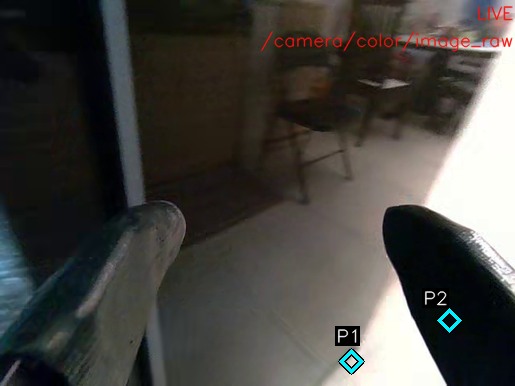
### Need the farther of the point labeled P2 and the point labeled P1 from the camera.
the point labeled P1

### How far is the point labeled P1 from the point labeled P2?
91.0cm

